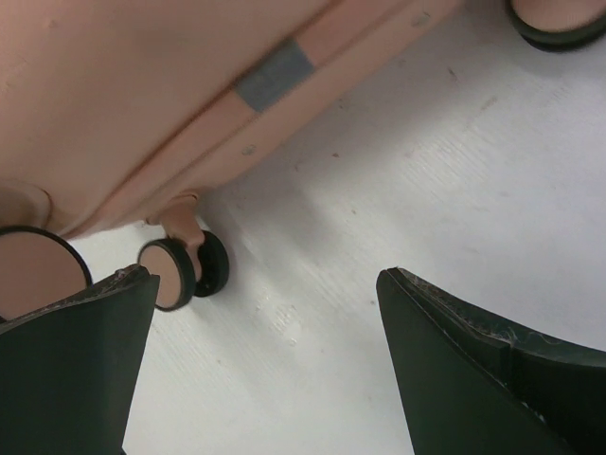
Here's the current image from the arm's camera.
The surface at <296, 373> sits 30.8 centimetres from the camera.
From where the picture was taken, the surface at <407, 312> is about 12.2 centimetres away.
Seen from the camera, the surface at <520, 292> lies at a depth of 25.4 centimetres.
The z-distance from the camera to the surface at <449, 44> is 26.3 centimetres.
